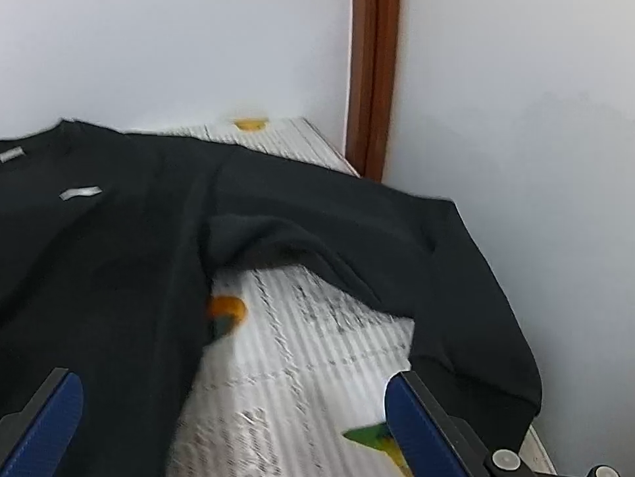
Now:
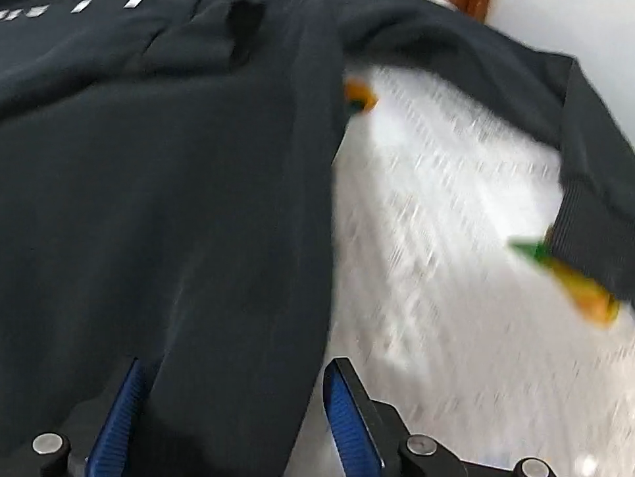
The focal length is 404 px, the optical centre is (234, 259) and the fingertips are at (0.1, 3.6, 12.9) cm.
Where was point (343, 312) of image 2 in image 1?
out of view
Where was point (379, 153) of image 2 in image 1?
[239, 369]
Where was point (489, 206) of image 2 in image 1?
[332, 402]
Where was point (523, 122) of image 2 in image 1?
[379, 304]
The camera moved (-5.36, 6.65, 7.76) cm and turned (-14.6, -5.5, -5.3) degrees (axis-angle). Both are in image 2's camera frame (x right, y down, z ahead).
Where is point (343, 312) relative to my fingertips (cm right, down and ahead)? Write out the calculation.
Same point in image 1: out of view, so can't triangulate
Estimated depth ≈ 15.7 cm
Right of the camera ≈ 4.4 cm
Down from the camera ≈ 2.1 cm
Offset = (right, down, depth) − fingertips = (4.4, 2.1, 15.7) − (0.1, 3.6, 12.9) = (4.3, -1.5, 2.8) cm
Between the fingers? no
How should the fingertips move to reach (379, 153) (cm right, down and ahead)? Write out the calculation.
Same point in image 1: (239, 369)
Lens distortion: too large to triangulate
Estimated depth ≈ 21.2 cm
Right of the camera ≈ 8.2 cm
Down from the camera ≈ -6.0 cm
Offset = (right, down, depth) − fingertips = (8.2, -6.0, 21.2) − (0.1, 3.6, 12.9) = (8.1, -9.6, 8.3) cm
Between the fingers? no
